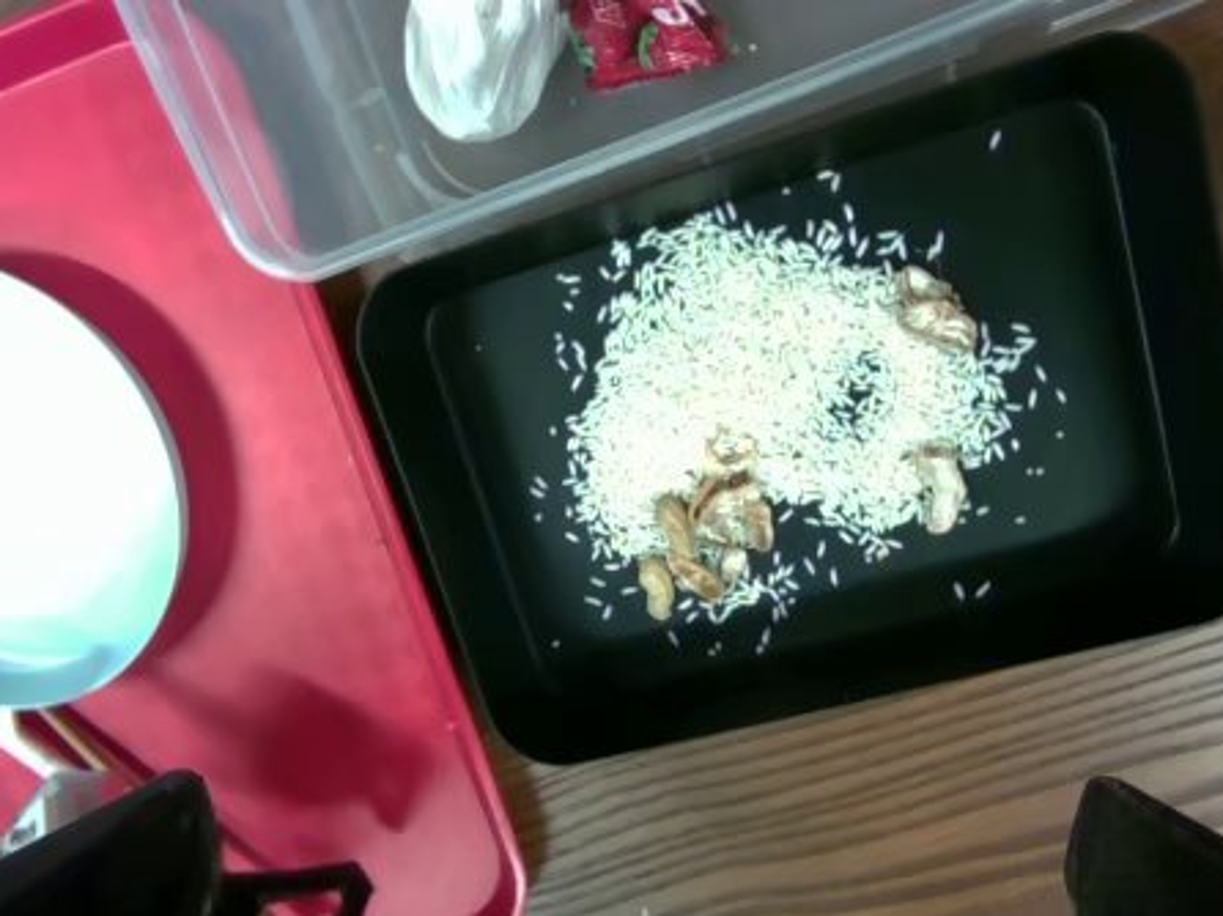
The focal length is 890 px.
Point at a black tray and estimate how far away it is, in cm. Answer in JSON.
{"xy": [1073, 209], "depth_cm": 29.9}
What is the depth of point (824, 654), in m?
0.343
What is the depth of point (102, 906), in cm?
7.6
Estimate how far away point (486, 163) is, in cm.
31.7
